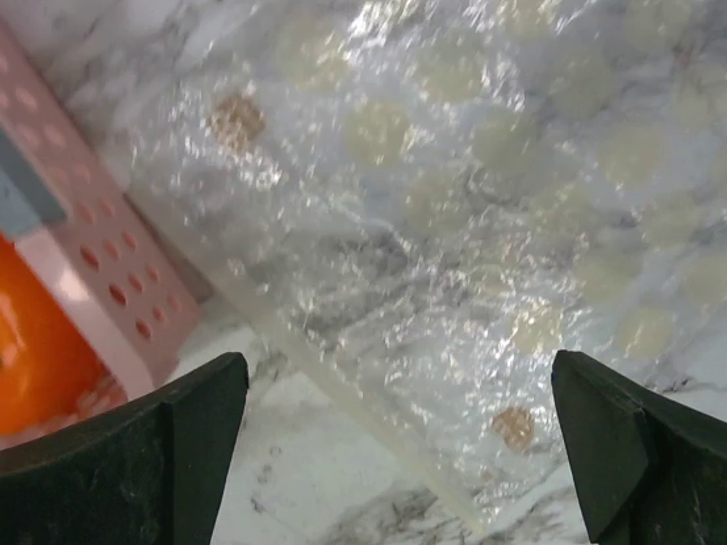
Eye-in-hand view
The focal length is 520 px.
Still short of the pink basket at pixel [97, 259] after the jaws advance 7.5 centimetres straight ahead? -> No.
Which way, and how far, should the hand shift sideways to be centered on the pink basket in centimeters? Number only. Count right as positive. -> -9.7
